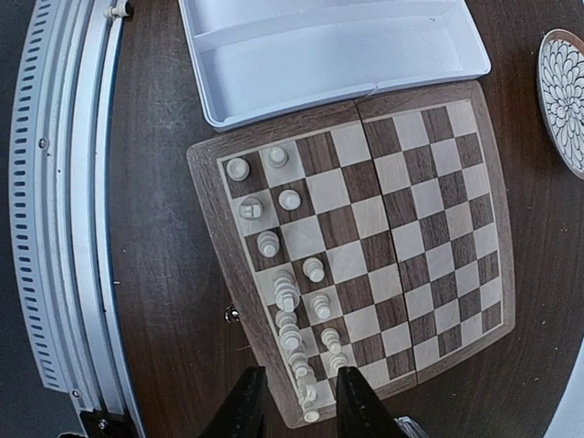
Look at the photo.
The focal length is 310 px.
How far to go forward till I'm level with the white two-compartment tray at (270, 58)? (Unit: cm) 22.0
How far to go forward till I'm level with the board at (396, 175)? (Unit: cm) 18.2
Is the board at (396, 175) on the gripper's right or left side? right
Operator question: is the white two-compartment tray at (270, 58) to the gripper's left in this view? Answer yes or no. Yes
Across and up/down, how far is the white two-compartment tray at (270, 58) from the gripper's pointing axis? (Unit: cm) 2.5 to the left, then 11.5 up
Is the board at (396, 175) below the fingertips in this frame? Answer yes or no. No
